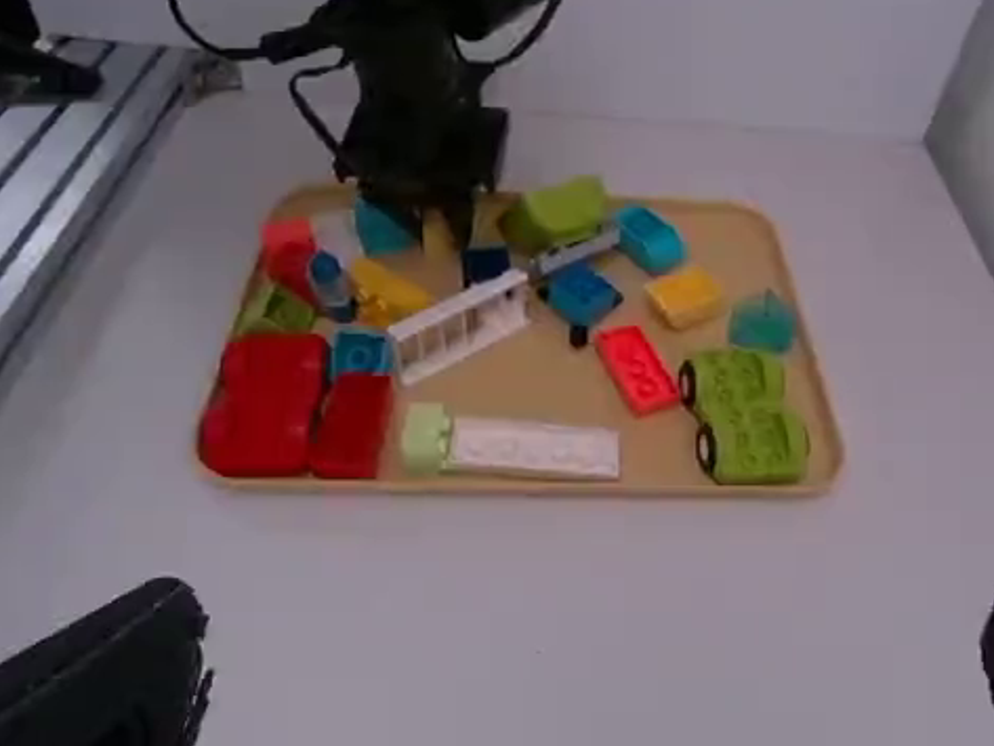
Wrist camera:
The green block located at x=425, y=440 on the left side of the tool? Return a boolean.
True
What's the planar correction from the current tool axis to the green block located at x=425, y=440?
Left: 9.3 centimetres and down: 18.3 centimetres.
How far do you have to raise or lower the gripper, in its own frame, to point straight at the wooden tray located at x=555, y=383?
Down: 19.3 centimetres.
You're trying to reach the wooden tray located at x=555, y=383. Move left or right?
Left.
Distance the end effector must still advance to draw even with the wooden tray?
38.3 centimetres.
